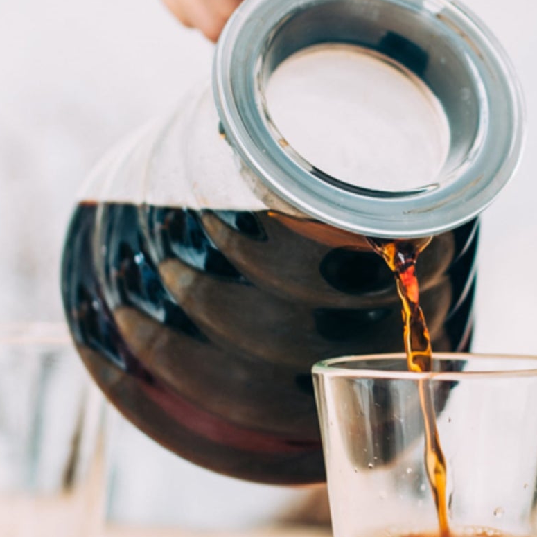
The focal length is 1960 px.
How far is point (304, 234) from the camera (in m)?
0.493
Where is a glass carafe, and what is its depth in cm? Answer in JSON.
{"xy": [290, 212], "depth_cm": 48.7}
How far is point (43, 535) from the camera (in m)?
0.599
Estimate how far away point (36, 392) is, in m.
0.597
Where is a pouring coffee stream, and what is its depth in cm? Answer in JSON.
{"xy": [416, 357], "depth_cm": 49.5}
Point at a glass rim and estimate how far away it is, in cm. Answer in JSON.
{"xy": [445, 374], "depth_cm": 46.9}
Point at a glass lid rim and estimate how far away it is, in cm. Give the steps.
Pixel: (341, 194)
Endpoints: (224, 28), (507, 179)
Apparent span = √((507 − 224)² + (179 − 28)²) = 321 px
Real span ≈ 7.7 cm
Depth = focal length × real span / apparent span = 1960 × 7.7 / 321 = 47.0 cm
